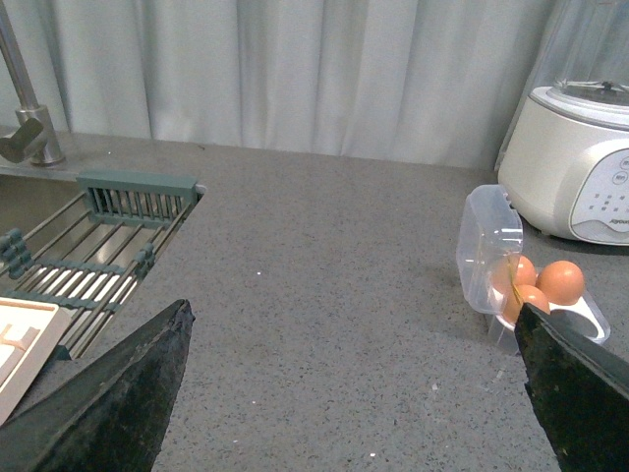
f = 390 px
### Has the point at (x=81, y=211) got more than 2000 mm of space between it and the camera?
No

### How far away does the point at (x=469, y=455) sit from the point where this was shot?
285 mm

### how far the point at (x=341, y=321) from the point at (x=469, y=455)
160 mm

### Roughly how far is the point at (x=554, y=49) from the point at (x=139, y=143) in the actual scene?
745 mm

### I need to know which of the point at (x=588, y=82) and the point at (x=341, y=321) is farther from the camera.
The point at (x=588, y=82)

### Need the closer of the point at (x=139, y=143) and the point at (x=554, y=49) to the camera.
The point at (x=554, y=49)

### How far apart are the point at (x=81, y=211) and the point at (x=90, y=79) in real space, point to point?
278 mm

